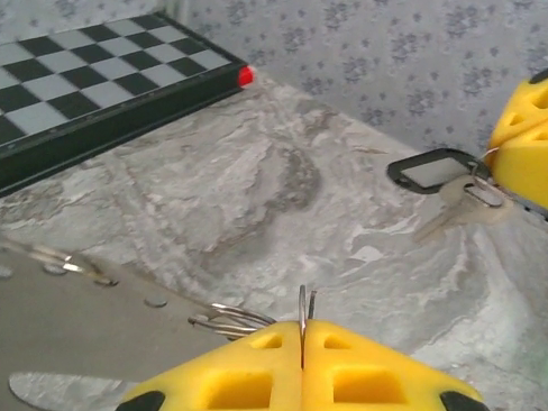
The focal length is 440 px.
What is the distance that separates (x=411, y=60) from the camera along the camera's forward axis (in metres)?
0.63

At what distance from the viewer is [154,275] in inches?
15.06

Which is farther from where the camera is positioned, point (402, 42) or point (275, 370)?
point (402, 42)

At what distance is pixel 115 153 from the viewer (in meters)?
0.48

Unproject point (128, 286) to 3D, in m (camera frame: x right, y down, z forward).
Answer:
(-0.118, 0.066, 0.368)

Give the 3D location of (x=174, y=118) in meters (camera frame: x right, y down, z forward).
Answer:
(-0.121, -0.106, 0.538)

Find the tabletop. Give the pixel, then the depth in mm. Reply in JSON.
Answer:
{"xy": [266, 182], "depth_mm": 499}

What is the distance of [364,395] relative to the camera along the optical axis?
0.241 feet

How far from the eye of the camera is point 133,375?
319 millimetres

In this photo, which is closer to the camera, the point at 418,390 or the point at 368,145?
the point at 418,390

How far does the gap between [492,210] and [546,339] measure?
34.8 centimetres

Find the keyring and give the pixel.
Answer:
[63, 307]

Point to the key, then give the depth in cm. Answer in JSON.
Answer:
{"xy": [451, 197], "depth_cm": 16.5}

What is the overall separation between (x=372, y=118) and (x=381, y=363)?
68.0 cm

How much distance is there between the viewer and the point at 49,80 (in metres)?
0.48

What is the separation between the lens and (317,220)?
1.551 ft

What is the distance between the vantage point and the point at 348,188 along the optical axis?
0.52 meters

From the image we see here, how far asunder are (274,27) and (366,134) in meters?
0.26

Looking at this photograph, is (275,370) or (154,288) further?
(154,288)

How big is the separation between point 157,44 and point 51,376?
43.1 cm
